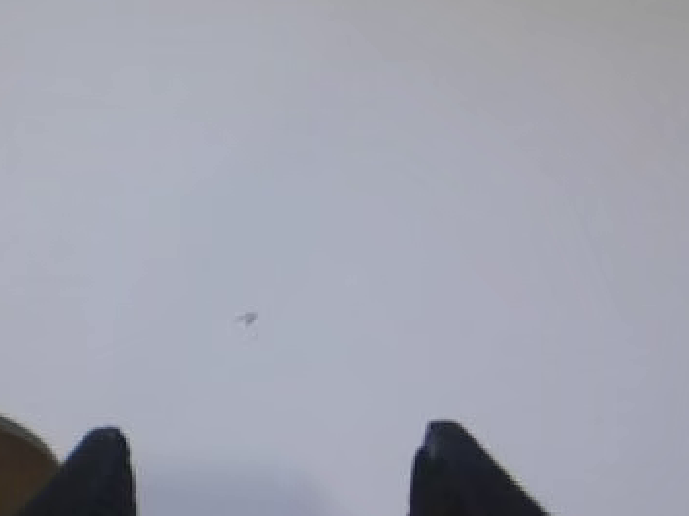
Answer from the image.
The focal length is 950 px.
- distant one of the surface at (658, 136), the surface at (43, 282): The surface at (658, 136)
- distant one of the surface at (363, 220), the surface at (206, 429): The surface at (363, 220)
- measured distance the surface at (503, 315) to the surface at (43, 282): 18 cm
